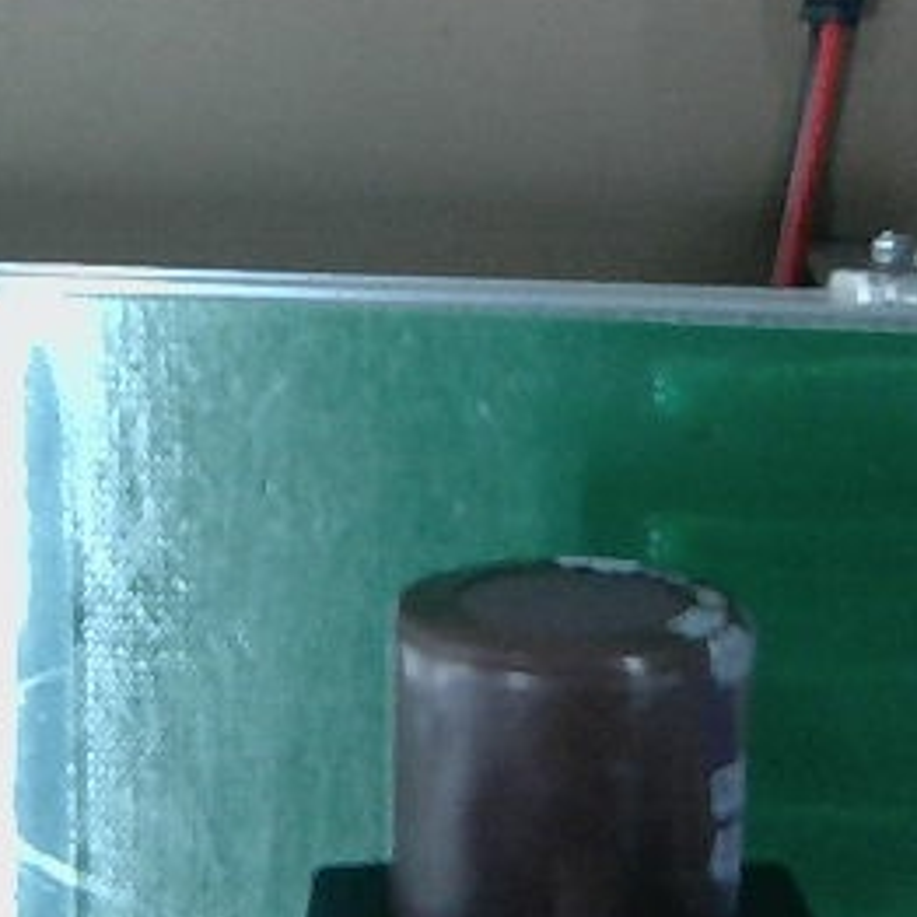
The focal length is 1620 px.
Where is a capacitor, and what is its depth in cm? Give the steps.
Position in the image: (572, 691)
Edge pixels: (393, 878), (736, 887)
Size in pixels = sqrt((736 - 393)**2 + (887 - 878)**2) = 343 px
Real size ~ 2.8 cm
Distance from the camera = focal length * real size / size in pixels = 1620 * 2.8 / 343 = 13.2 cm
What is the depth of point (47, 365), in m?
0.178
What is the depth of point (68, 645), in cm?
18.1
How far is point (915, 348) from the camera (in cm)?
16.2
